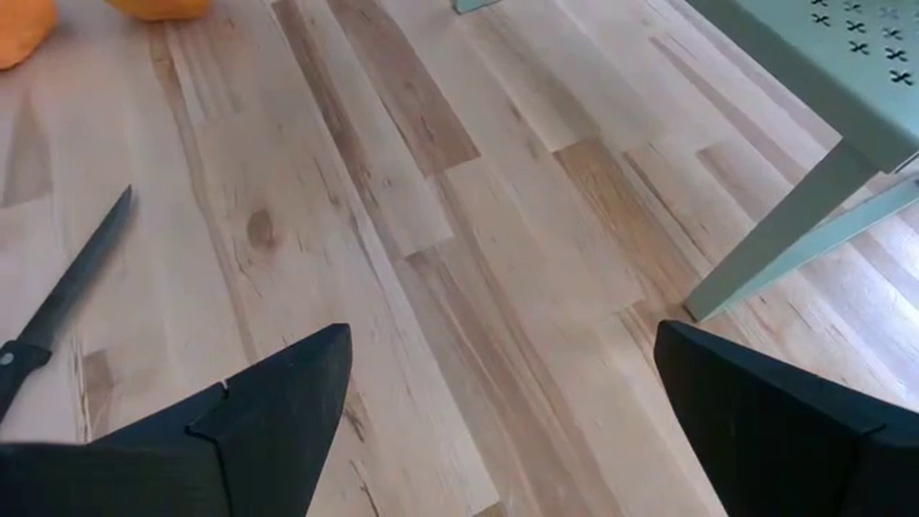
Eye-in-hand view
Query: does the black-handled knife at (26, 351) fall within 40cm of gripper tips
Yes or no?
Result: Yes.
